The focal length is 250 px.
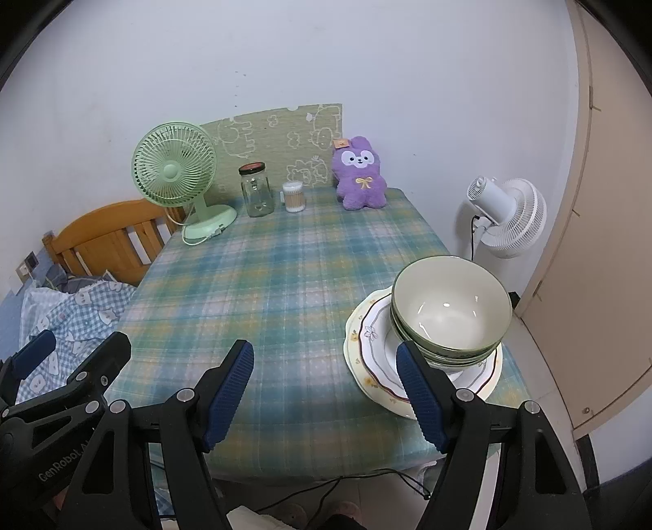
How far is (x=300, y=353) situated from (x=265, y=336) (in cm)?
6.2

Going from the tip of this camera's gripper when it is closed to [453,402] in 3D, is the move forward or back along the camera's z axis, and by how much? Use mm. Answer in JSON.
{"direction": "back", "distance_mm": 59}

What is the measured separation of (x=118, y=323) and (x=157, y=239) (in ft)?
1.650

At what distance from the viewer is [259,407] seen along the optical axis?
27.8 centimetres

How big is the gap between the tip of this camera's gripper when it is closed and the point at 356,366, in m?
0.159

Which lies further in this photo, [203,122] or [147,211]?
[147,211]

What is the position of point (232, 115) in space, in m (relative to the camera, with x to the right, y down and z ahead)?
(-0.267, -0.472, 0.578)

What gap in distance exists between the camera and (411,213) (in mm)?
621

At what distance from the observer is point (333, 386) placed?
0.975 feet

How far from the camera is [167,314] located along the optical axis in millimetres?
407

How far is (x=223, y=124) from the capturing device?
59.2 cm

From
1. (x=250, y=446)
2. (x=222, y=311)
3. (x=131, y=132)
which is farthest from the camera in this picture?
(x=131, y=132)

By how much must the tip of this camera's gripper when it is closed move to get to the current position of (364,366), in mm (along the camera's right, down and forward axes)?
(44, 61, 135)

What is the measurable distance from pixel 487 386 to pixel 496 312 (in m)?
0.086

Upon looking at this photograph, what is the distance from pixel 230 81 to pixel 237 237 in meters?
0.461

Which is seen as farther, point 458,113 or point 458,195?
point 458,195

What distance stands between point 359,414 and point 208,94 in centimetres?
82.5

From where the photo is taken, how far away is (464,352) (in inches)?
7.04

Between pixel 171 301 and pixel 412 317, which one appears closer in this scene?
pixel 412 317

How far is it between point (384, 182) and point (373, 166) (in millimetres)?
54

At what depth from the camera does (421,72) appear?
0.509 m

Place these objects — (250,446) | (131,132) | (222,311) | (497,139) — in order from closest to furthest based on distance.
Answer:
(250,446), (222,311), (131,132), (497,139)

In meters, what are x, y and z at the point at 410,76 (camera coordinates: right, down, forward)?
(0.249, -0.589, 0.521)

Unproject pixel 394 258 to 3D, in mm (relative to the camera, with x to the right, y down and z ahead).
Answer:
(137, -40, 480)

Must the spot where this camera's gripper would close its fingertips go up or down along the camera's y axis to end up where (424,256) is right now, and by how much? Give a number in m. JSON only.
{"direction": "up", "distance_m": 0.083}

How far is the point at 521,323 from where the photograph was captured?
1117 millimetres

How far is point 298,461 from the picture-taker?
0.225 m
